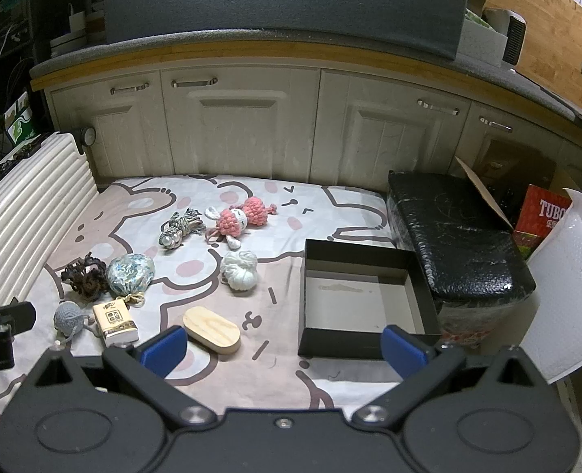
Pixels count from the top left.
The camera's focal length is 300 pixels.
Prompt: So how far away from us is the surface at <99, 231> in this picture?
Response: 58.4 cm or so.

